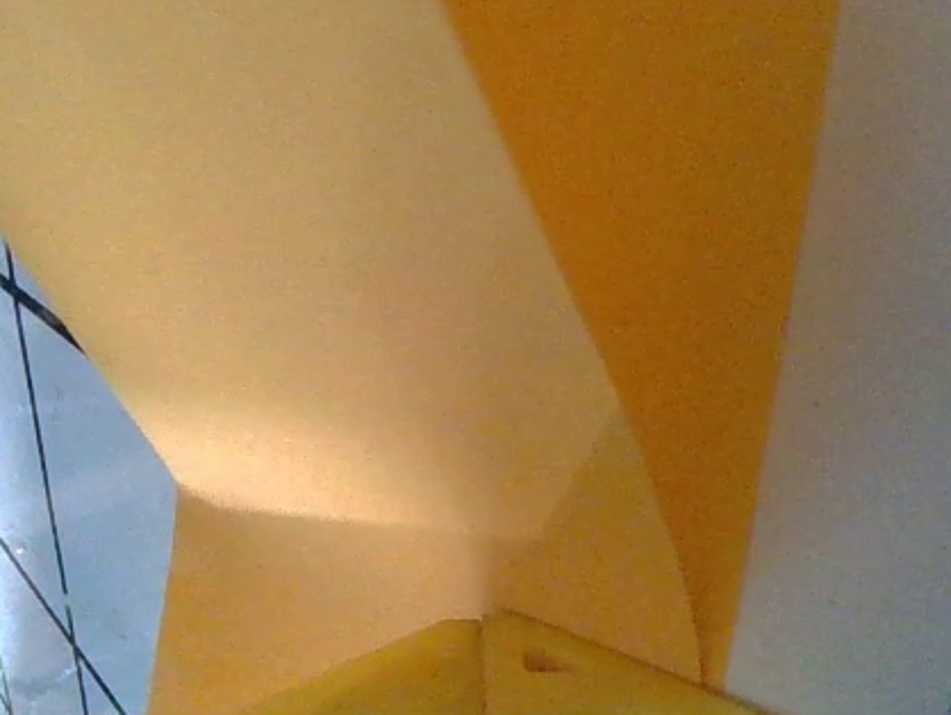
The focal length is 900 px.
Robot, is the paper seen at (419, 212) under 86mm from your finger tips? Yes.
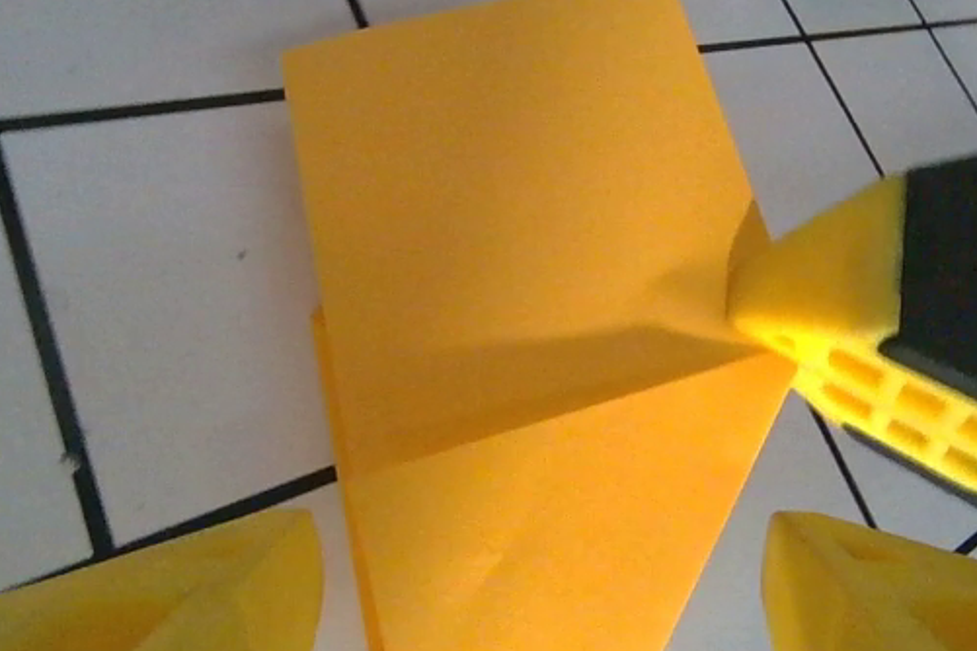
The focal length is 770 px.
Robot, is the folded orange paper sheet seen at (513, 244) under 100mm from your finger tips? Yes.
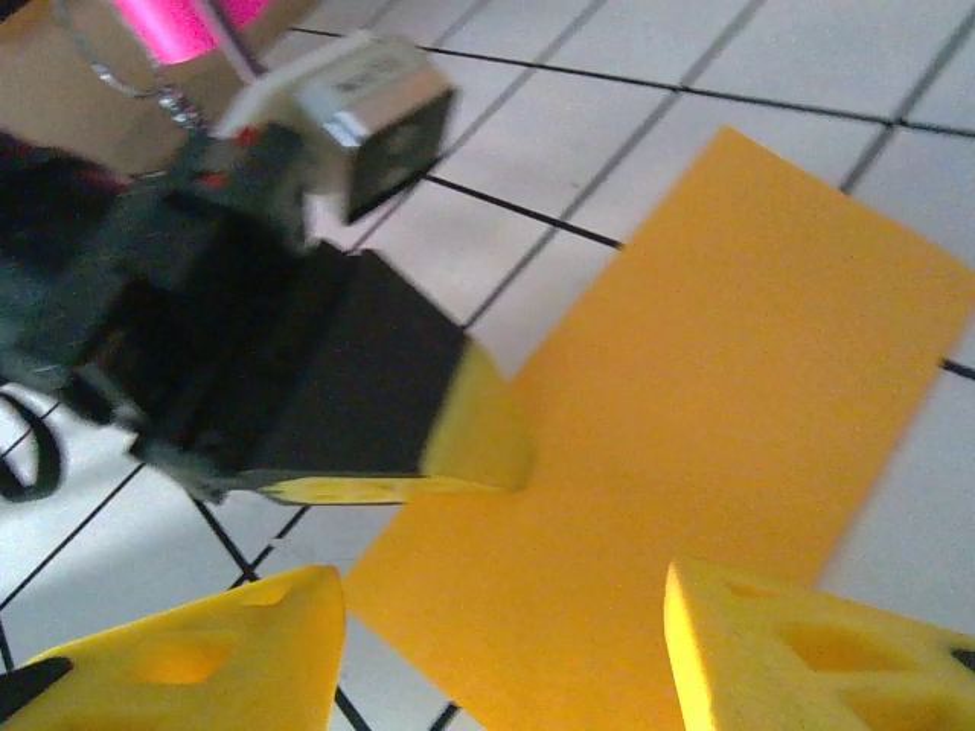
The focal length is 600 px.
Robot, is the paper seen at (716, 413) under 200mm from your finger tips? Yes.
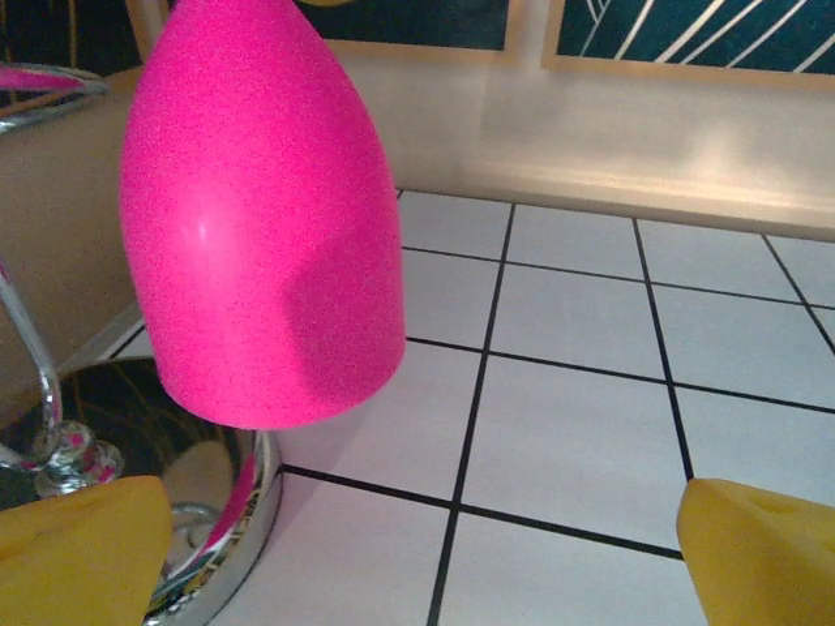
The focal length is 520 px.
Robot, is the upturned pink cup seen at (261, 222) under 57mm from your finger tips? No.
